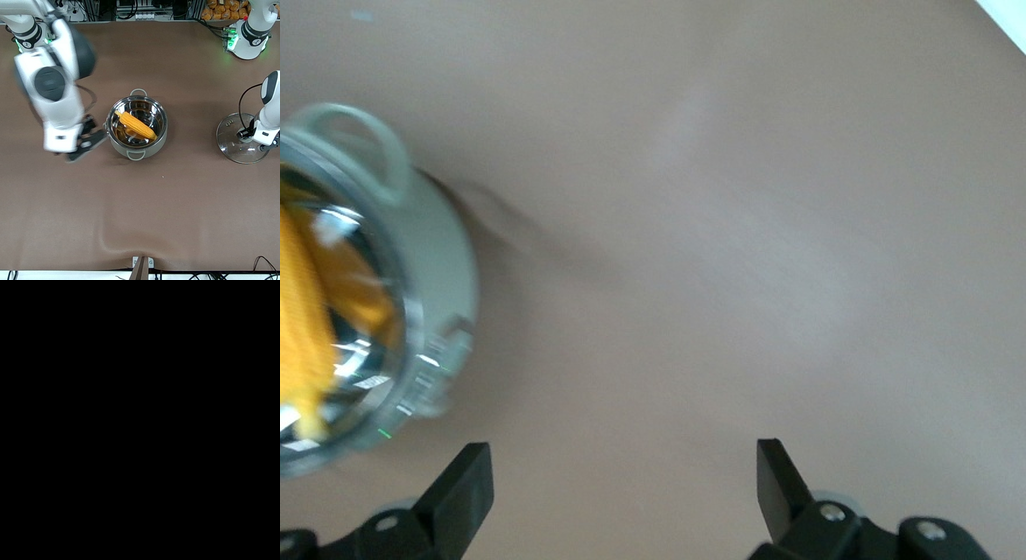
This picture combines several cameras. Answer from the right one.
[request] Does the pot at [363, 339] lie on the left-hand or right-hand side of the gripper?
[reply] Left
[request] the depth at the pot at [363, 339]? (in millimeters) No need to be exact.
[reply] ~330 mm
